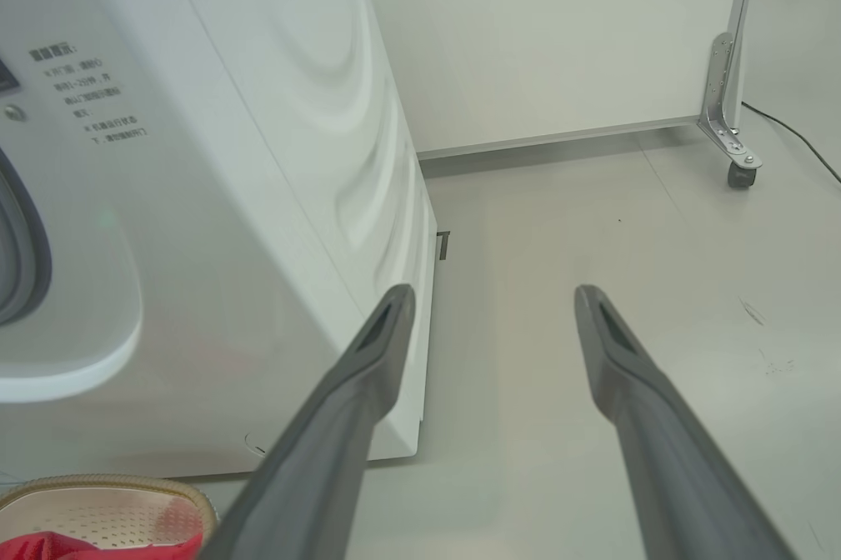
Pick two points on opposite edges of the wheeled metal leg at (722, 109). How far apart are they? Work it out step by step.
True size ≈ 26.4 cm
Opposite edges: (710, 56), (740, 188)
Apparent size = √((740 − 710)² + (188 − 56)²) = 135 px
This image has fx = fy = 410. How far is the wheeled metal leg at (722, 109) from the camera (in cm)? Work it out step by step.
Distance = focal length × true size / apparent size = 410 × 26.4 / 135 = 80.2 cm
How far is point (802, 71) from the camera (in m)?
1.128
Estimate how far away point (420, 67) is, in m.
0.779
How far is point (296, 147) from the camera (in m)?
0.297
